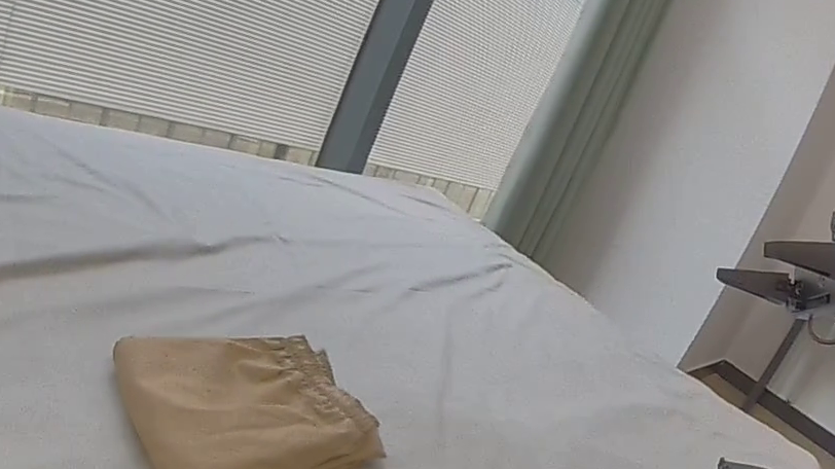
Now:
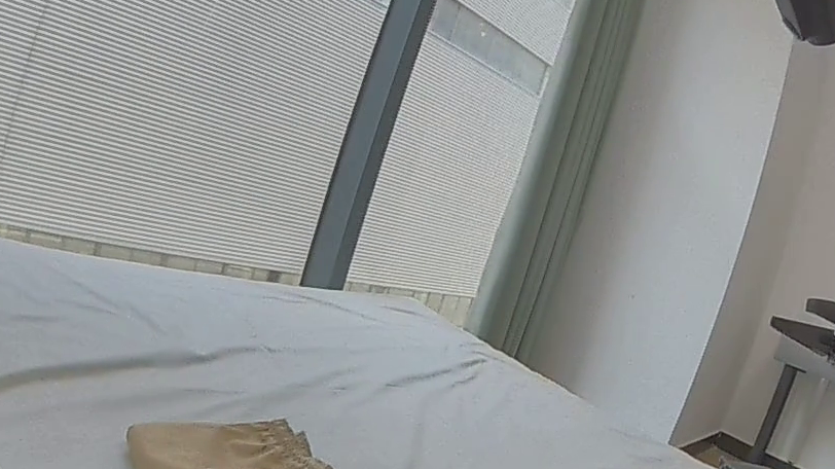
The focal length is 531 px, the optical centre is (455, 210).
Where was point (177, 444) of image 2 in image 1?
[174, 368]
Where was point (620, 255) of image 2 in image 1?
[654, 168]
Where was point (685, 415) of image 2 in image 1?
[699, 337]
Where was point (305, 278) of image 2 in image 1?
[322, 158]
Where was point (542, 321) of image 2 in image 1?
[563, 222]
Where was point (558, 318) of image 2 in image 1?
[581, 221]
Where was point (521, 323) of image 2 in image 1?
[542, 223]
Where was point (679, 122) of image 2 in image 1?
[735, 37]
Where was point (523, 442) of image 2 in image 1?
[556, 367]
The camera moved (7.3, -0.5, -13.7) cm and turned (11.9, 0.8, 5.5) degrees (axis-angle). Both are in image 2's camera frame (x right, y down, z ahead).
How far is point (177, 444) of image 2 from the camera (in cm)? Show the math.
Same point in image 1: (174, 368)
Lens distortion: too large to triangulate
Depth by eye ≈ 57.6 cm
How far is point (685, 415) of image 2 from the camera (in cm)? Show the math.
Same point in image 1: (699, 337)
Lens distortion: too large to triangulate
Depth by eye ≈ 201.9 cm
